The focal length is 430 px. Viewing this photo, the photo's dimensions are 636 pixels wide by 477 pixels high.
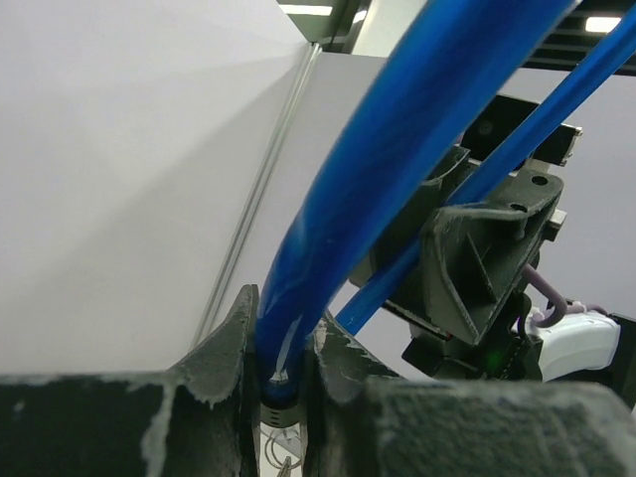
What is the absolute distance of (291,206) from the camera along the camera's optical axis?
3.658 ft

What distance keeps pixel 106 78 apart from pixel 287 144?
529 millimetres

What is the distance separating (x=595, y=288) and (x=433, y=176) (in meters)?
0.717

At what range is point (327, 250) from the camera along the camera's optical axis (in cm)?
8.0

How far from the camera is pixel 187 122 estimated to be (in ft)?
2.944

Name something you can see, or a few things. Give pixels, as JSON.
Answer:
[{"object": "blue cable", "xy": [357, 189]}, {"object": "key ring", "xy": [281, 453]}]

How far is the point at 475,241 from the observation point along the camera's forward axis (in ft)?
0.637

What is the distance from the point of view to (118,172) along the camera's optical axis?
0.789 m

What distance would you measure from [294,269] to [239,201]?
3.462 feet

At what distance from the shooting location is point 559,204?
33.17 inches

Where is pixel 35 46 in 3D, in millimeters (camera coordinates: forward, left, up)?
(611, 425, 289)

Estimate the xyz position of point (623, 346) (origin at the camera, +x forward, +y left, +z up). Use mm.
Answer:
(462, -314, -111)

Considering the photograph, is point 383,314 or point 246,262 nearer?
point 383,314

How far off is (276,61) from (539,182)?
97.2cm

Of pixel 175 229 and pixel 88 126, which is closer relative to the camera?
pixel 88 126

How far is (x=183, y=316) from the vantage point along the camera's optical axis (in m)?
1.056

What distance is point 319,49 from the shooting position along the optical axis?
118.0cm

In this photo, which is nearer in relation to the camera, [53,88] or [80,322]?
[53,88]
